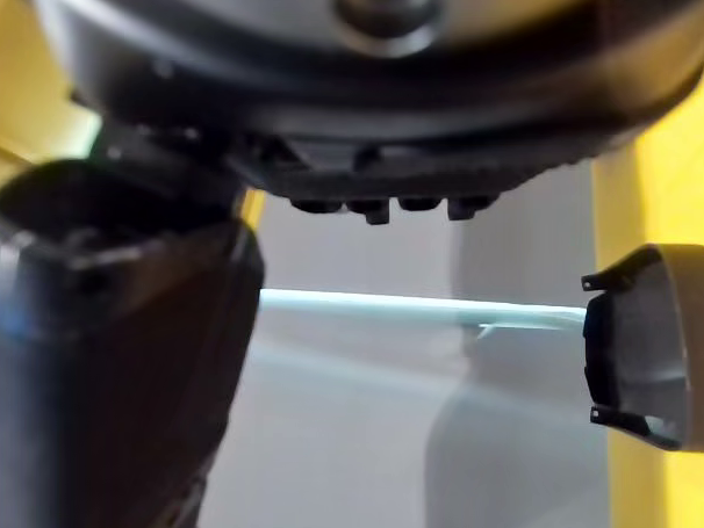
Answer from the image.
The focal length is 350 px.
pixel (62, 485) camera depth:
4.6 centimetres
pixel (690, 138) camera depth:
25.5 centimetres
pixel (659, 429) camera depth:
20.7 centimetres
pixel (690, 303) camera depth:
18.3 centimetres
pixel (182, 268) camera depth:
5.6 centimetres
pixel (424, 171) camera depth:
6.3 centimetres
